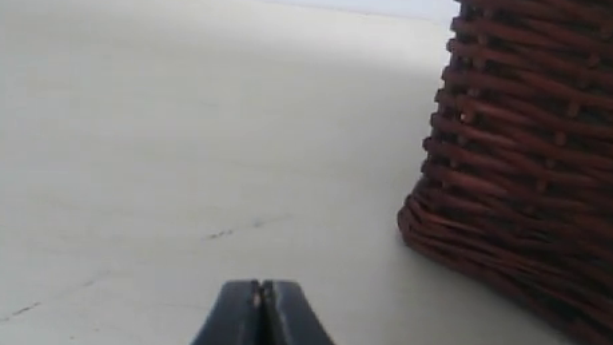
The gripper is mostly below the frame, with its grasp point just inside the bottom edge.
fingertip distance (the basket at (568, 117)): 19.1 centimeters.
